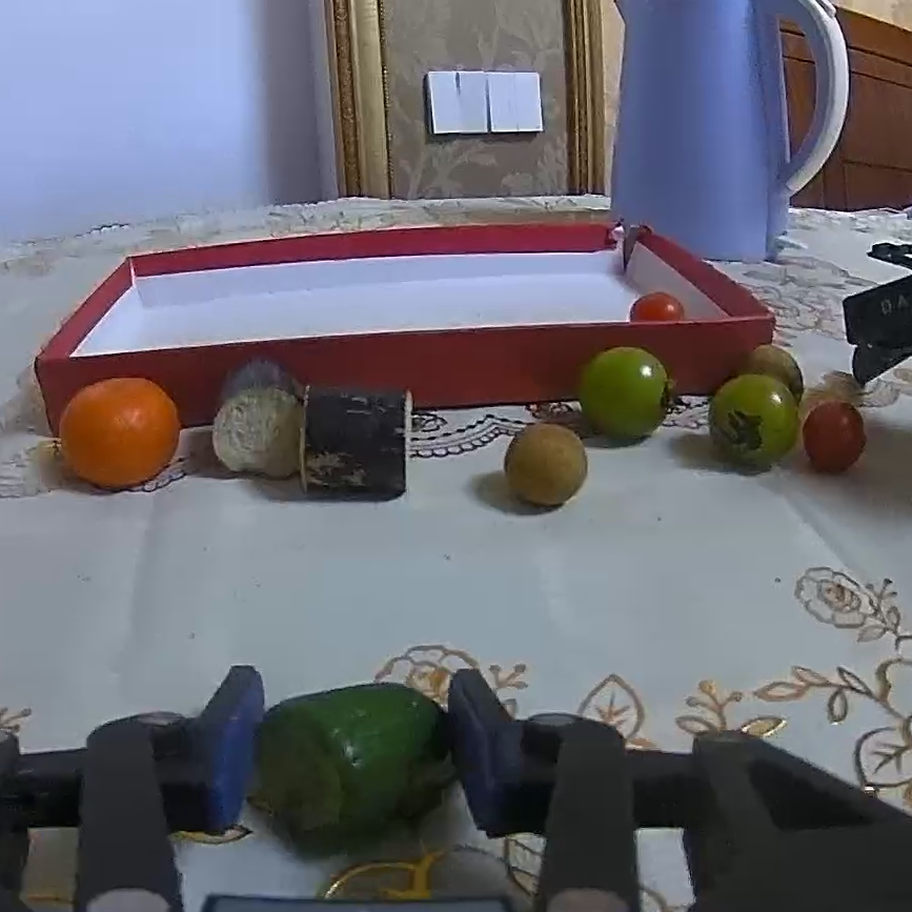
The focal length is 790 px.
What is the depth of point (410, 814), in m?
0.138
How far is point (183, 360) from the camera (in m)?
0.287
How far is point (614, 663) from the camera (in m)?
0.177
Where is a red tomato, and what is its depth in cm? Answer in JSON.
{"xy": [834, 436], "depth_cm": 24.3}
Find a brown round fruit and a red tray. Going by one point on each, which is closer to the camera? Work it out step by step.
Brown round fruit: pixel (547, 464), depth ≈ 23.3 cm
Red tray: pixel (382, 357), depth ≈ 29.1 cm
Comparison: 23.3 < 29.1
Answer: brown round fruit
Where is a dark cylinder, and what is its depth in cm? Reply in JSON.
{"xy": [356, 457], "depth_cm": 24.1}
